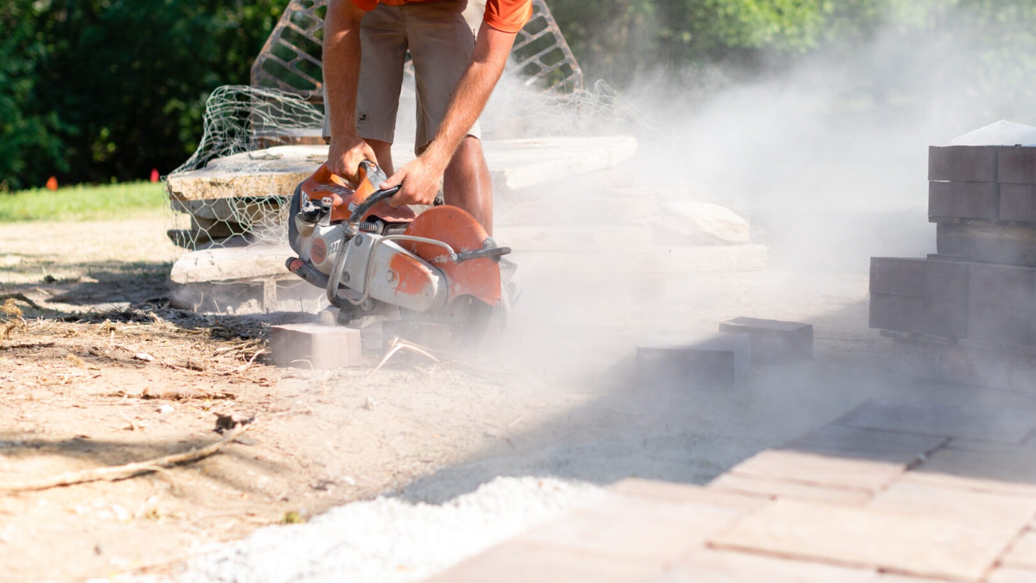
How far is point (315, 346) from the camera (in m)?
3.537
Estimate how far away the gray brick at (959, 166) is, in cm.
347.5
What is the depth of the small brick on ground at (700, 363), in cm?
336.5
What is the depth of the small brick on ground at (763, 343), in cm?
376.2
